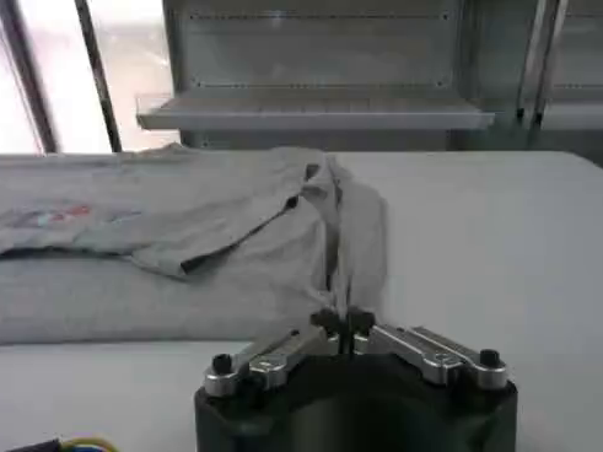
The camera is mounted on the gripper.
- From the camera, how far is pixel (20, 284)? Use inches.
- ~10.9 inches.
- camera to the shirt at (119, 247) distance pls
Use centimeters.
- ~30.1 centimeters.
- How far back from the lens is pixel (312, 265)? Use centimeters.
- ~26.0 centimeters.
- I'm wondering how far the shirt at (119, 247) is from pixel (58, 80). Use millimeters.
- ~1698 millimeters.
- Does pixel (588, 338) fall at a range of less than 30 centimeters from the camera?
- Yes.
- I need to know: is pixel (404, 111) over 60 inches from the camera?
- No.
